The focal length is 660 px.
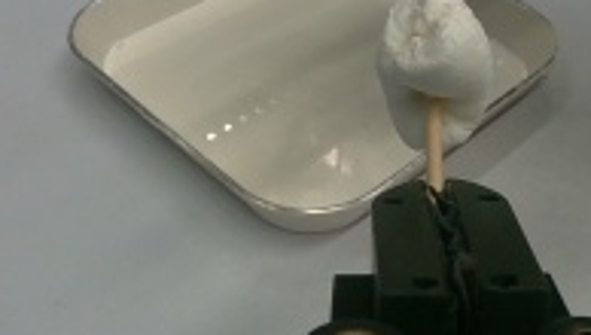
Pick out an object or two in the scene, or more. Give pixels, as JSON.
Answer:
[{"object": "thin wooden skewer", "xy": [434, 162]}]

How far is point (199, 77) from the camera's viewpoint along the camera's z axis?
10.74 inches

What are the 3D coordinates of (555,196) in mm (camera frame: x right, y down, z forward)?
(91, 10, 222)

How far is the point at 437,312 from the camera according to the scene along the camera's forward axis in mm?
76

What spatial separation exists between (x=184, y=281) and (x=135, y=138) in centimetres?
6.8

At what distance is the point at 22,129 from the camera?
25.9 centimetres

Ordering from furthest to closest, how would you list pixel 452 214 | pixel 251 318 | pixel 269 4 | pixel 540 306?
pixel 269 4
pixel 251 318
pixel 452 214
pixel 540 306

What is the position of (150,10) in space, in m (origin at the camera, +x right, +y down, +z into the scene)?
(-0.060, -0.066, 0.294)

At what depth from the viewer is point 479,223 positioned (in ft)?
0.298

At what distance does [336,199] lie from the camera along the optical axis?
0.736ft

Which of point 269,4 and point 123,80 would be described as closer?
point 123,80

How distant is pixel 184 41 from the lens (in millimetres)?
290

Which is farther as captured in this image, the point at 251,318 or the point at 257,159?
the point at 257,159

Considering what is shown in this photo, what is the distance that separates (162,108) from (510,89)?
130mm

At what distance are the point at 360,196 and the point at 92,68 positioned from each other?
11.2cm

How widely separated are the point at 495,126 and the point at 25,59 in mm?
192

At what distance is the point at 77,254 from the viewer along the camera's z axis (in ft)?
0.708

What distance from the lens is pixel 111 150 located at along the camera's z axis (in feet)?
0.814
